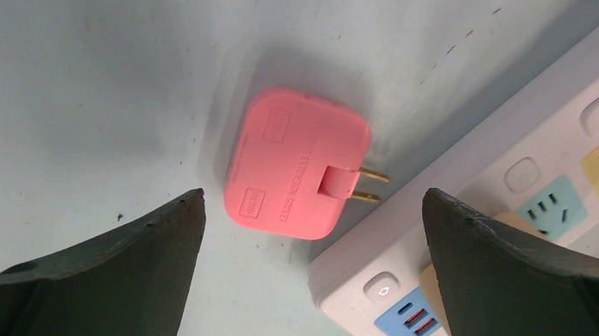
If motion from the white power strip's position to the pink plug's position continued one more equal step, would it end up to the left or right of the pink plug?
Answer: Left.
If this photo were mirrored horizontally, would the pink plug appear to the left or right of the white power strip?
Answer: Right.
